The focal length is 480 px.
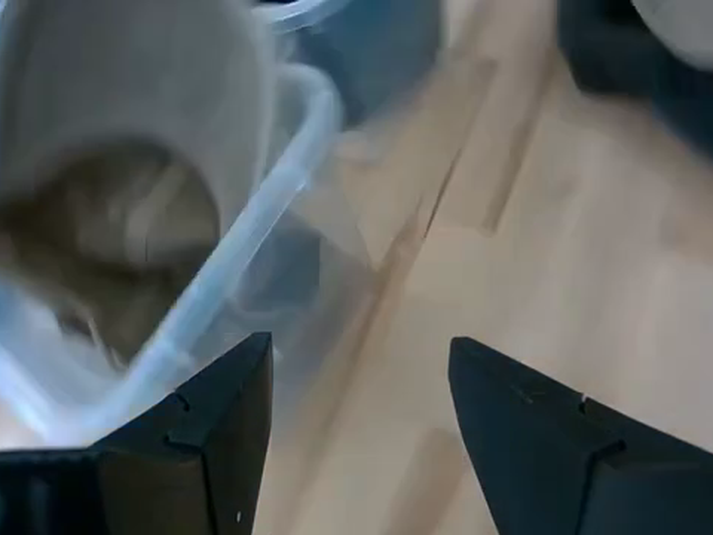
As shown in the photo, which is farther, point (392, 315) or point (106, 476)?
point (392, 315)

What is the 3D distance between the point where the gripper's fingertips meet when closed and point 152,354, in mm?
112

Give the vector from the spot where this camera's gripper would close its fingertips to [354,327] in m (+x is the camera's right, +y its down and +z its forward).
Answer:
(-0.005, 0.021, 0.220)

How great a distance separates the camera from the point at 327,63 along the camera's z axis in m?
0.334

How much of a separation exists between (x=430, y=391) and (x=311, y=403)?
76mm

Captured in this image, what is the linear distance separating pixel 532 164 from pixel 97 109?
0.293 metres

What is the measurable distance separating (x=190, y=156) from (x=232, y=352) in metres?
0.207

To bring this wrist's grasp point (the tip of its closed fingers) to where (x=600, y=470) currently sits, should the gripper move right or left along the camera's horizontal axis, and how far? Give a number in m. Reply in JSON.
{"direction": "right", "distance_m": 0.027}

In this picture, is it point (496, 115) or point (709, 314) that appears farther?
point (496, 115)

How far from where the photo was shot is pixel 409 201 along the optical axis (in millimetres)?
372

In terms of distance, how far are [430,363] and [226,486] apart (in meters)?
0.247

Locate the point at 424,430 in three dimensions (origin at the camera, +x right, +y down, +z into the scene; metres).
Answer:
(0.039, 0.096, 0.285)

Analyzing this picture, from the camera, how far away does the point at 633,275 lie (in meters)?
0.302

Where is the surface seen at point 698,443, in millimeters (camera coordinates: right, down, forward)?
(172, 89, 251)

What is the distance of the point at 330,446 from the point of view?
29.3cm

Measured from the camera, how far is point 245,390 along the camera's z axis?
77 mm

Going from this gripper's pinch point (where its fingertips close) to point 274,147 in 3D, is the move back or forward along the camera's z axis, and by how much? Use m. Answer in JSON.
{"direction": "forward", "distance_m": 0.117}

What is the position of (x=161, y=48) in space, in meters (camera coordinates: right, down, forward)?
(-0.102, -0.114, 0.244)

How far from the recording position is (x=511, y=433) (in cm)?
8.1

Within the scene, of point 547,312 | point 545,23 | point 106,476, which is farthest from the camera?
point 545,23

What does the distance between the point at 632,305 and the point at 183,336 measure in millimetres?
254

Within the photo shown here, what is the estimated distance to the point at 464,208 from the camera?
1.167 ft

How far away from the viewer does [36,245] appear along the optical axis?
28.4cm

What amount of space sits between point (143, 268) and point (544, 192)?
277mm

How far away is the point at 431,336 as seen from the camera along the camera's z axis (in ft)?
1.027

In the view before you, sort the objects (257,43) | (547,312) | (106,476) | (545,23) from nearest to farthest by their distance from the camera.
(106,476) < (257,43) < (547,312) < (545,23)
